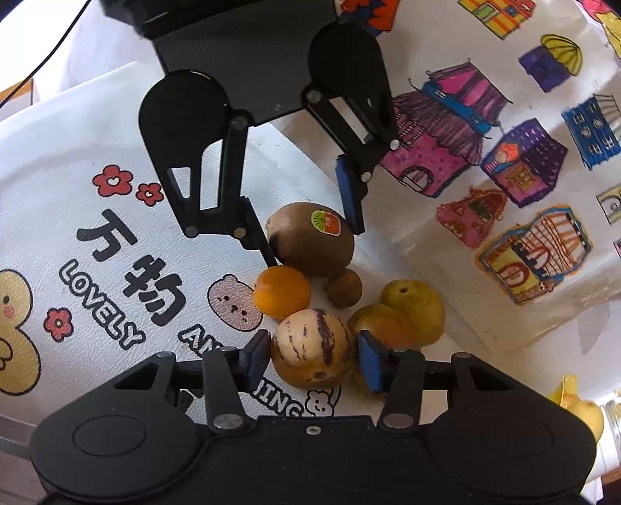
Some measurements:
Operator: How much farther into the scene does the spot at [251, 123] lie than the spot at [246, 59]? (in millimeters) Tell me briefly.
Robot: About 23 mm further away.
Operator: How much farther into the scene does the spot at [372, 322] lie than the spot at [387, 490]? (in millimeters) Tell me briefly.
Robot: About 137 mm further away.
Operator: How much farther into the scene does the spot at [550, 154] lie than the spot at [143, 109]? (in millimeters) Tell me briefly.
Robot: About 49 mm further away.
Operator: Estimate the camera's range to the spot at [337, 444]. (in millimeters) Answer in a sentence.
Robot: It's roughly 49 mm from the lens.
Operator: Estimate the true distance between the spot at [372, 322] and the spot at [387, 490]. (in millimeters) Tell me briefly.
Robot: Estimated: 139 mm.
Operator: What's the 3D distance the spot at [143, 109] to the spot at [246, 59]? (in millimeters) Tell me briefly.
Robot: About 51 mm apart.
